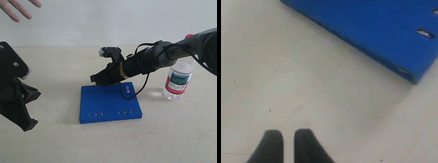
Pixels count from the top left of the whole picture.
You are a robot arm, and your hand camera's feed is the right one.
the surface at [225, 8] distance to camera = 35 centimetres
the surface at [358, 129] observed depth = 27 centimetres
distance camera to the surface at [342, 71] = 30 centimetres
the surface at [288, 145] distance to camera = 11 centimetres
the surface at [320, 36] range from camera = 31 centimetres
